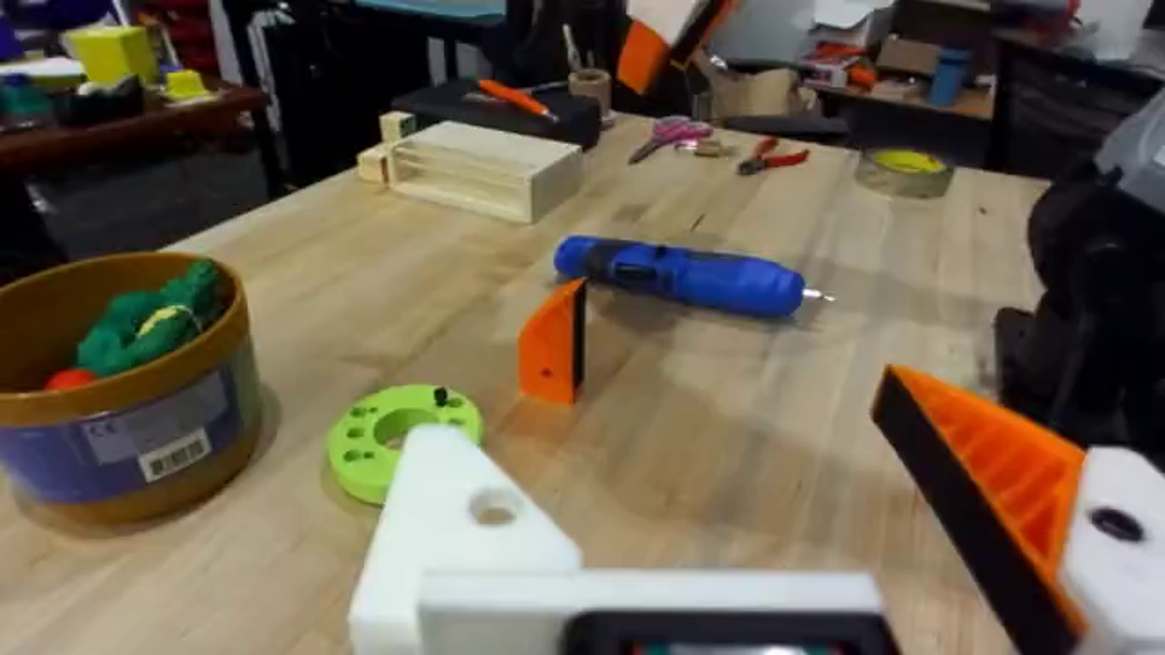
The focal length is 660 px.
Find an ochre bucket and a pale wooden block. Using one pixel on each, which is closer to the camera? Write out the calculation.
Ochre bucket: pixel (122, 446), depth ~ 31.3 cm
Pale wooden block: pixel (499, 173), depth ~ 68.1 cm
Comparison: 31.3 < 68.1
Closer: ochre bucket
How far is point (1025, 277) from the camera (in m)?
0.612
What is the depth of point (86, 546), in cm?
33.7
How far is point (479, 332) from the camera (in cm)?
51.1
